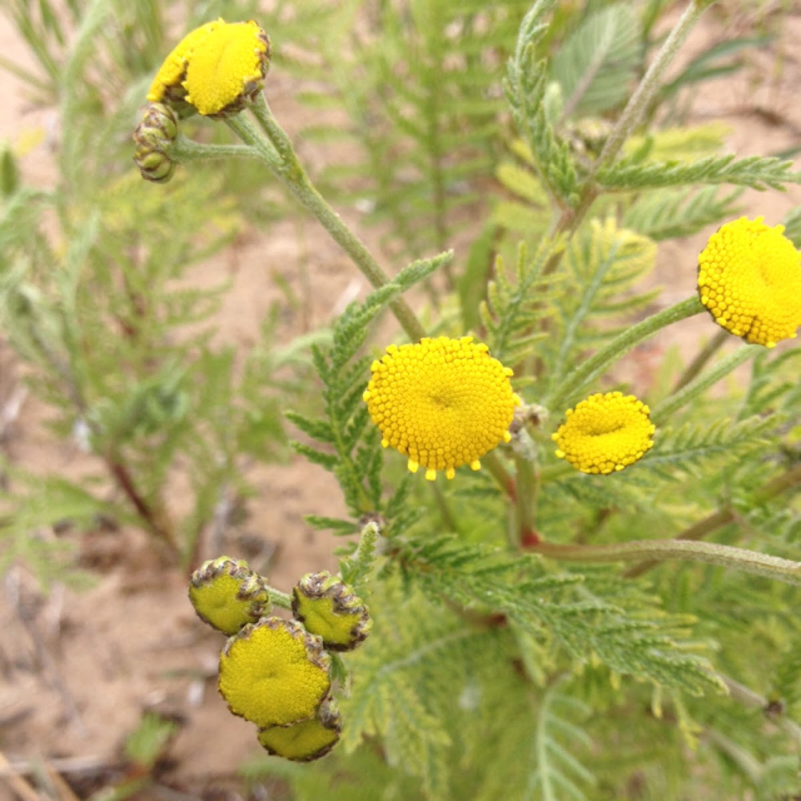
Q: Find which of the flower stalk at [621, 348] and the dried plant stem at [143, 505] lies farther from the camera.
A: The dried plant stem.
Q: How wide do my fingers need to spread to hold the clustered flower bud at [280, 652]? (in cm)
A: 2.0 cm.
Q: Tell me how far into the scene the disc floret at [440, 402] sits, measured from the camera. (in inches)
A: 4.4 in.
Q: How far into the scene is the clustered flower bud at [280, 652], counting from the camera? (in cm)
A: 10.7 cm.
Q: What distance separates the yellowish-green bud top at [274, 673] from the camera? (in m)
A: 0.106 m.
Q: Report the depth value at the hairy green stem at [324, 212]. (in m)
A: 0.118 m.
